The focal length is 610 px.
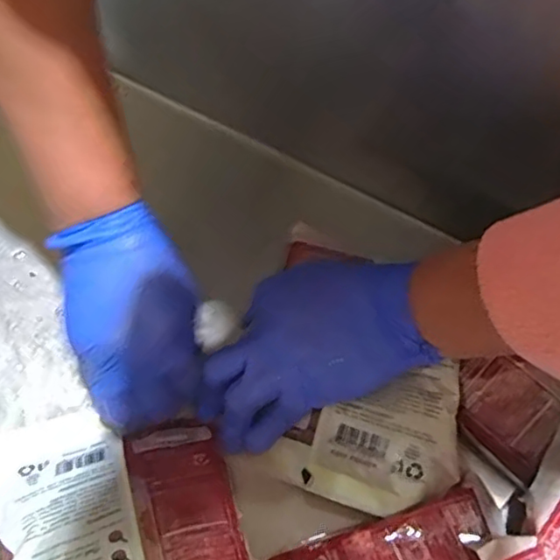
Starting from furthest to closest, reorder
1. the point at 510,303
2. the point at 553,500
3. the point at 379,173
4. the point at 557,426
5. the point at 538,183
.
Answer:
1. the point at 379,173
2. the point at 538,183
3. the point at 557,426
4. the point at 553,500
5. the point at 510,303

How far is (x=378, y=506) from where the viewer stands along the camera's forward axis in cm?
35.3

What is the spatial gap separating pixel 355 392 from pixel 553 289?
0.13m

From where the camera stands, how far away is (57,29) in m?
0.28

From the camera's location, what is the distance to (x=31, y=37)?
0.28 metres

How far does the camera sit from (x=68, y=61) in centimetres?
28.9

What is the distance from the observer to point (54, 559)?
0.31 metres

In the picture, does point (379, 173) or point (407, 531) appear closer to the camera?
point (407, 531)

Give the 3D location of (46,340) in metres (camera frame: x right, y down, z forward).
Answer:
(-0.158, 0.041, 0.403)

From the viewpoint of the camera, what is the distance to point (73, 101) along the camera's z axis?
0.30 metres

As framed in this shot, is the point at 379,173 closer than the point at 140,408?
No

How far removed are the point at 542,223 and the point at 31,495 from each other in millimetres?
307

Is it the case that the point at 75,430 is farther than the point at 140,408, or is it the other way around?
the point at 75,430

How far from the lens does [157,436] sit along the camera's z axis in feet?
1.20

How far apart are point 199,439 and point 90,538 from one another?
83 mm

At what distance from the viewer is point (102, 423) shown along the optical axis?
1.240 feet

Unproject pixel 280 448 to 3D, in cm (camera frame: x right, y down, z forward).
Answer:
(0.0, 10.3, 36.9)

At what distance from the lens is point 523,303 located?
0.919 ft

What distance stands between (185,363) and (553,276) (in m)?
0.19

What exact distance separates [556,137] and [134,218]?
0.30 metres

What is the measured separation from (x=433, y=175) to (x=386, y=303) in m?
0.17

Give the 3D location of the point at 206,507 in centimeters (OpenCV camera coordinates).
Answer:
(-4.0, 12.5, 32.9)

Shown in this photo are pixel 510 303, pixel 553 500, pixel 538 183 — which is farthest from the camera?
pixel 538 183
